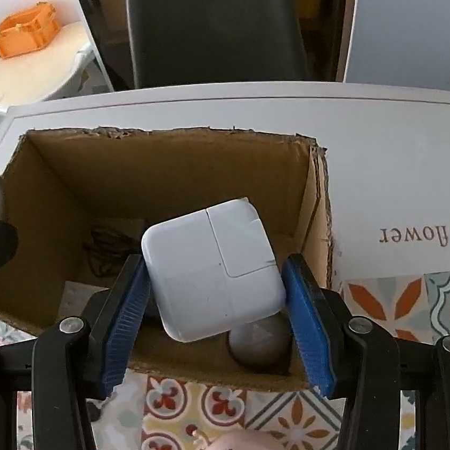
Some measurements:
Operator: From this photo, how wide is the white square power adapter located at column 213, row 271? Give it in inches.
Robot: roughly 1.7 in
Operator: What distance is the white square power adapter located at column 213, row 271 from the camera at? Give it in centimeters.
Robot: About 10.5 cm.
